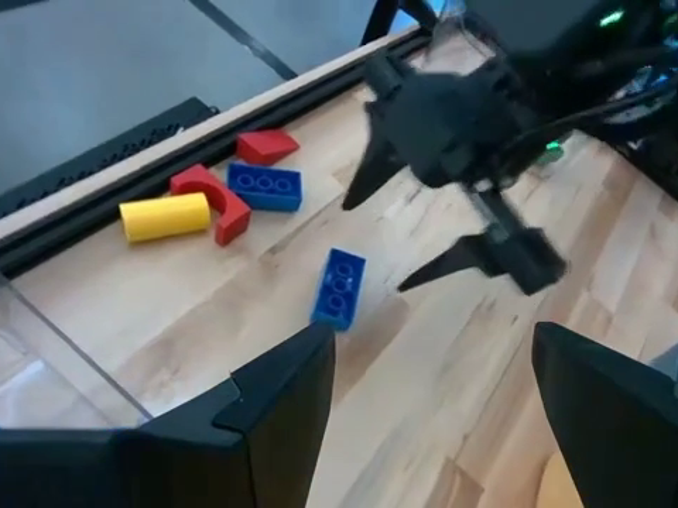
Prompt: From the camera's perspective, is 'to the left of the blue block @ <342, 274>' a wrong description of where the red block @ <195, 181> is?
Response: no

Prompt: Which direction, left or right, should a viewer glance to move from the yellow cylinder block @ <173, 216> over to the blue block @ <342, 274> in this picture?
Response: right

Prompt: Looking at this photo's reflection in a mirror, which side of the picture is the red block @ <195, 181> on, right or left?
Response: right

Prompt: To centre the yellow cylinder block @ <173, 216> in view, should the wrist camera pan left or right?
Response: left

